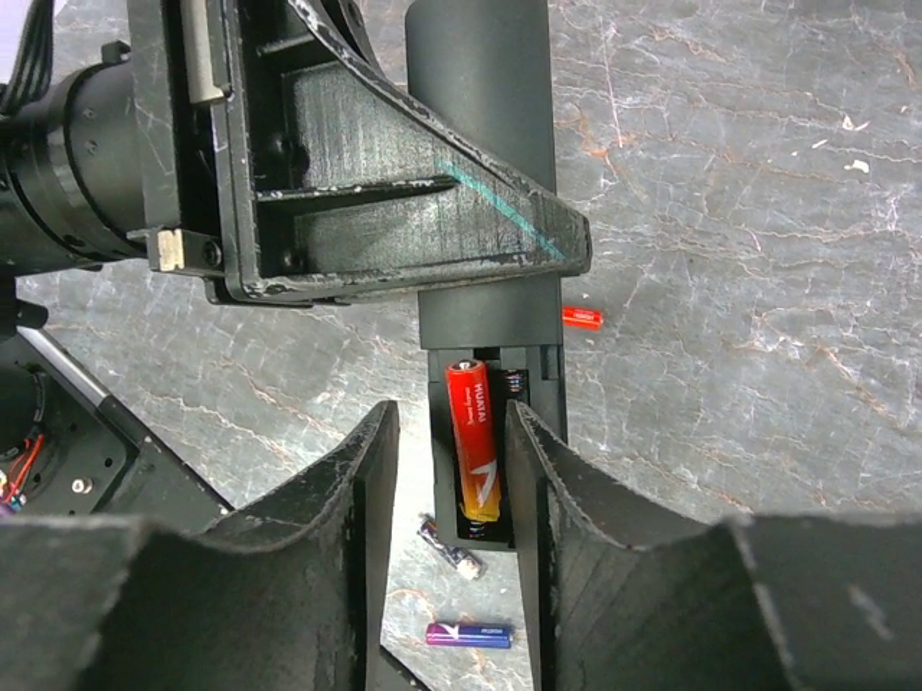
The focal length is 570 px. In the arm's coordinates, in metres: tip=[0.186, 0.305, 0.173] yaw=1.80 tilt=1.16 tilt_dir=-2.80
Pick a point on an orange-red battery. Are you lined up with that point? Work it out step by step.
Orange-red battery: pixel (468, 387)
Where the gripper would land if it went straight down: (449, 415)
Gap right in the image ≈ 0.007 m
Gap up in the image ≈ 0.005 m
Image right, in the arm's axes = (cos(yaw), sin(yaw)) = (cos(1.80), sin(1.80)) = (-0.227, 0.974)
Image up, in the arm's axes = (-sin(yaw), cos(yaw)) = (-0.974, -0.227)
Move = gap right · image right + gap up · image up = 0.007 · (-0.227, 0.974) + 0.005 · (-0.974, -0.227) = (-0.006, 0.006) m
New position = tip + move = (0.186, 0.305) + (-0.006, 0.006) = (0.180, 0.311) m
Distance to move = √((-0.006)² + 0.006²) = 0.008 m
Lined up (within 0.02 m)? 0.008 < 0.02, so yes
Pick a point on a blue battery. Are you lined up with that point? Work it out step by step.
Blue battery: pixel (440, 634)
Where the gripper would land if it went straight down: (449, 415)
Gap right in the image ≈ -0.049 m
Gap up in the image ≈ -0.088 m
Image right, in the arm's axes = (cos(yaw), sin(yaw)) = (cos(1.80), sin(1.80)) = (-0.227, 0.974)
Image up, in the arm's axes = (-sin(yaw), cos(yaw)) = (-0.974, -0.227)
Move = gap right · image right + gap up · image up = -0.049 · (-0.227, 0.974) + (-0.088) · (-0.974, -0.227) = (0.097, -0.028) m
New position = tip + move = (0.186, 0.305) + (0.097, -0.028) = (0.283, 0.277) m
Distance to move = √(0.097² + (-0.028)²) = 0.101 m
Lined up (within 0.02 m)? 0.101 ≥ 0.02, so no
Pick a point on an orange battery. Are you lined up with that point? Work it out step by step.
Orange battery: pixel (578, 317)
Where the gripper would land if it went straight down: (449, 415)
Gap right in the image ≈ 0.030 m
Gap up in the image ≈ 0.071 m
Image right, in the arm's axes = (cos(yaw), sin(yaw)) = (cos(1.80), sin(1.80)) = (-0.227, 0.974)
Image up, in the arm's axes = (-sin(yaw), cos(yaw)) = (-0.974, -0.227)
Move = gap right · image right + gap up · image up = 0.030 · (-0.227, 0.974) + 0.071 · (-0.974, -0.227) = (-0.076, 0.013) m
New position = tip + move = (0.186, 0.305) + (-0.076, 0.013) = (0.110, 0.318) m
Distance to move = √((-0.076)² + 0.013²) = 0.077 m
Lined up (within 0.02 m)? 0.077 ≥ 0.02, so no
